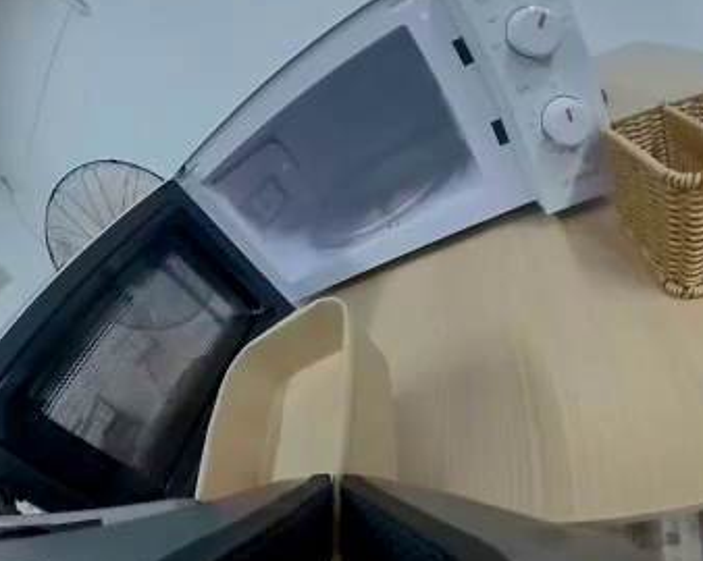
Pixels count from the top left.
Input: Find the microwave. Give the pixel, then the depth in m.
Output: (383,127), 0.30 metres
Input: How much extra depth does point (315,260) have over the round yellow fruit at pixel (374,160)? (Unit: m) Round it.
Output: I don't see the round yellow fruit anywhere in the frame.
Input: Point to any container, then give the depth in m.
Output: (281,397), 0.21 metres
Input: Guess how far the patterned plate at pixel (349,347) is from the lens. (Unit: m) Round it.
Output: I can't answer that: there isn't a patterned plate in the photo.
